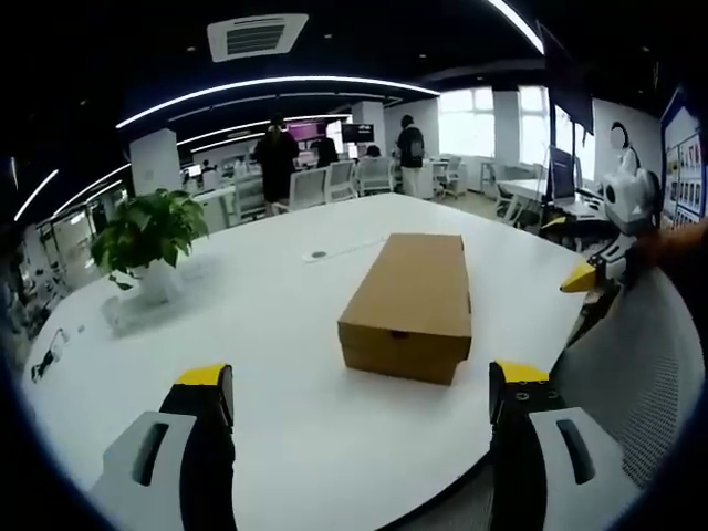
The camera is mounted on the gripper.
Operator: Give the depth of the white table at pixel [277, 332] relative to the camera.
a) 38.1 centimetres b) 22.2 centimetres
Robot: a
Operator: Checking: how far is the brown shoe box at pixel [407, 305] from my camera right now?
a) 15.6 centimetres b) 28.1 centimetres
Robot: b
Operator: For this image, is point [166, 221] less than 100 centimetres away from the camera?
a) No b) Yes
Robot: b
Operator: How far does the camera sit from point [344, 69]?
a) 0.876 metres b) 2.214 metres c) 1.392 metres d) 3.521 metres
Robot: d
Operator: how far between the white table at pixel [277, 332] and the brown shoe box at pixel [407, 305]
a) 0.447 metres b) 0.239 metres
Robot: b
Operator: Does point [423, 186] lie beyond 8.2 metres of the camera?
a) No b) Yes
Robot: a
